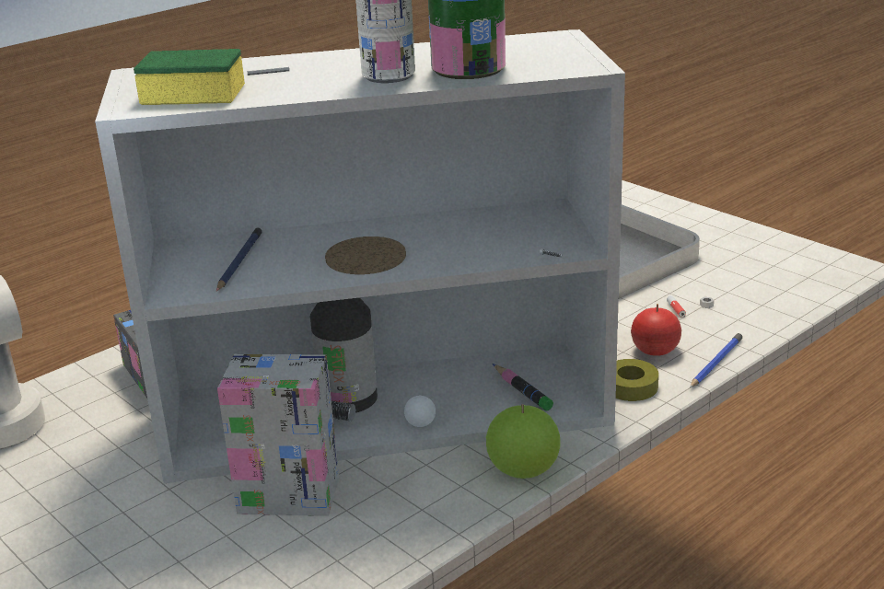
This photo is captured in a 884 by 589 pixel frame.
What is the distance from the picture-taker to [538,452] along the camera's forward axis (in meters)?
1.197

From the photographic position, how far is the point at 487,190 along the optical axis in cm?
134.4

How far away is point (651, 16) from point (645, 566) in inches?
155.20

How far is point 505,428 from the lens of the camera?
1205 millimetres

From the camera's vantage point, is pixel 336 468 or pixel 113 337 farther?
pixel 113 337

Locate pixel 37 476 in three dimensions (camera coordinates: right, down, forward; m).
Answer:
(-0.443, 0.199, 1.278)

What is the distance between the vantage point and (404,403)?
1.352 m

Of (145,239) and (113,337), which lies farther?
(113,337)

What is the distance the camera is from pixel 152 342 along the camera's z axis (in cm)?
119.2

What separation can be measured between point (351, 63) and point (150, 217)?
0.291 m

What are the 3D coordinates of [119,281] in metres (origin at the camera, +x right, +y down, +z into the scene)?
(-0.901, -0.037, 3.264)

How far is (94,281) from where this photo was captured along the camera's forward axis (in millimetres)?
3270

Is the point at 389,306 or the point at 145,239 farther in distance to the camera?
the point at 389,306

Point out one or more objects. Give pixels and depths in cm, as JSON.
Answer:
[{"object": "bottle", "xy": [346, 350], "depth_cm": 129.9}, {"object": "ball", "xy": [420, 410], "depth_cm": 128.6}]

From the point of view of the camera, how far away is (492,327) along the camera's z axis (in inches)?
56.19

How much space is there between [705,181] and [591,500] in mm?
1700

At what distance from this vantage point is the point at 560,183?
53.34 inches

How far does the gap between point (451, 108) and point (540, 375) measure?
0.337 m
